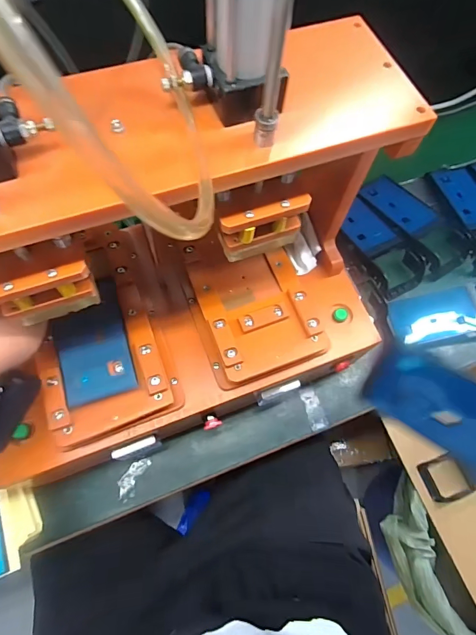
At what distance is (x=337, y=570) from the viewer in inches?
18.61

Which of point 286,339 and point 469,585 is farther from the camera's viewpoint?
point 469,585

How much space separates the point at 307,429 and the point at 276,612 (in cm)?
21.0

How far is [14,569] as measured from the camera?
419 millimetres

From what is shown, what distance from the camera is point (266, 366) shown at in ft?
1.34

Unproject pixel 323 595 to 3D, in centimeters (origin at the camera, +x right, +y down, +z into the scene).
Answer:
(10.0, 32.7, 44.4)

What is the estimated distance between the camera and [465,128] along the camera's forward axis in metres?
0.86

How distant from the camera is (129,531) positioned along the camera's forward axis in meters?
0.61

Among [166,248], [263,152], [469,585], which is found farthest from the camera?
[469,585]

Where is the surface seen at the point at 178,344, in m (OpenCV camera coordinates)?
(-0.068, 0.031, 0.434)

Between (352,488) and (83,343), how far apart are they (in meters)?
1.11

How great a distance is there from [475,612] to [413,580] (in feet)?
0.36

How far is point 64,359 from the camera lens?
384 mm

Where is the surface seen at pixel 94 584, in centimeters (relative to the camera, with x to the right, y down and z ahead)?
(-21.6, 40.1, 56.8)

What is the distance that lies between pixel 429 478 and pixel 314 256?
56.6 cm

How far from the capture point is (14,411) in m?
0.34

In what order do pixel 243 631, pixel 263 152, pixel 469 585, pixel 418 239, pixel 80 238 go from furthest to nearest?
pixel 469 585, pixel 418 239, pixel 243 631, pixel 80 238, pixel 263 152

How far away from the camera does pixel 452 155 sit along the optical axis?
899mm

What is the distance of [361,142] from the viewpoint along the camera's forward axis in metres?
0.27

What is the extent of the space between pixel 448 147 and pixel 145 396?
91.4 cm

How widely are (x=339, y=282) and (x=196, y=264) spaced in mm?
181

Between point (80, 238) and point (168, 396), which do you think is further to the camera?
point (168, 396)

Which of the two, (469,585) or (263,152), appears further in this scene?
(469,585)
